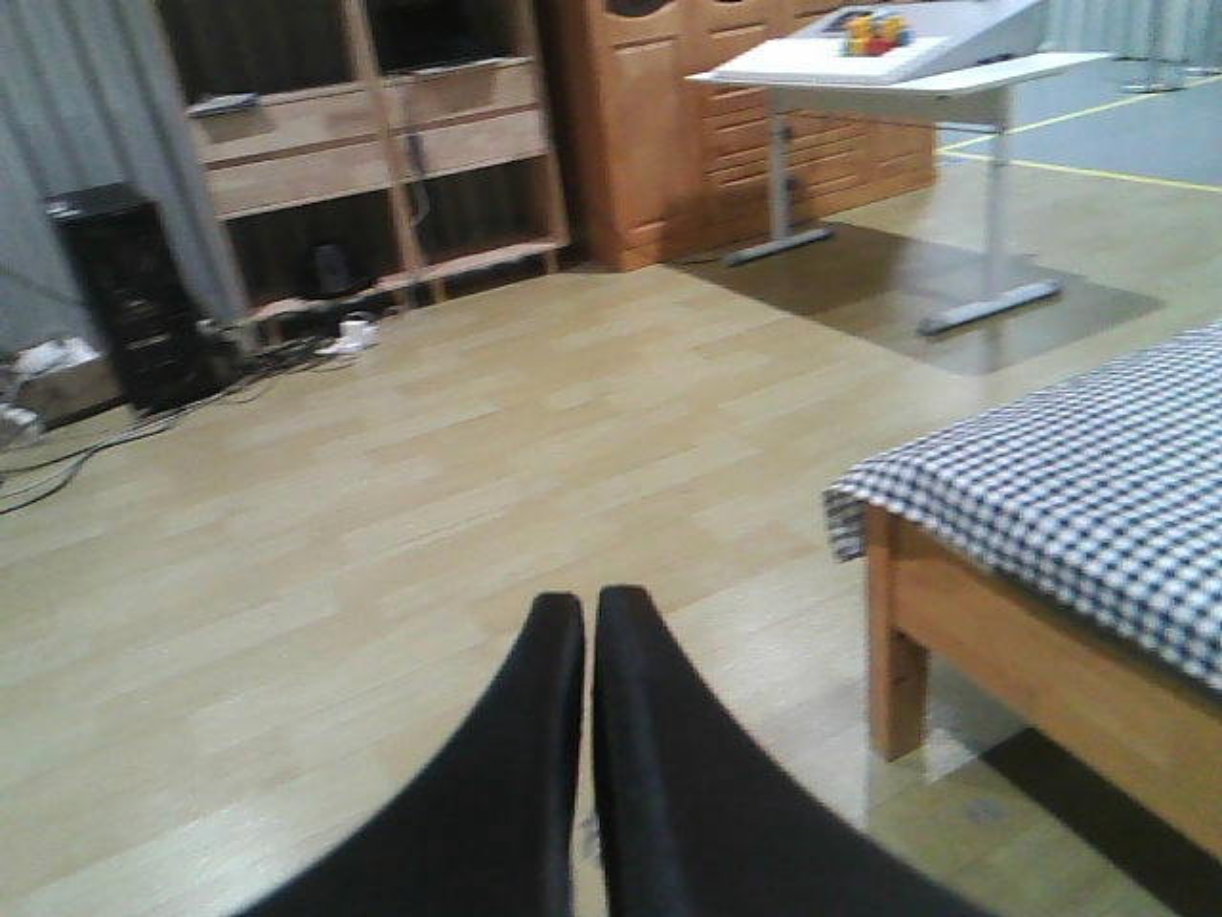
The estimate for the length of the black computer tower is 0.67m.
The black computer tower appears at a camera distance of 2.58m.
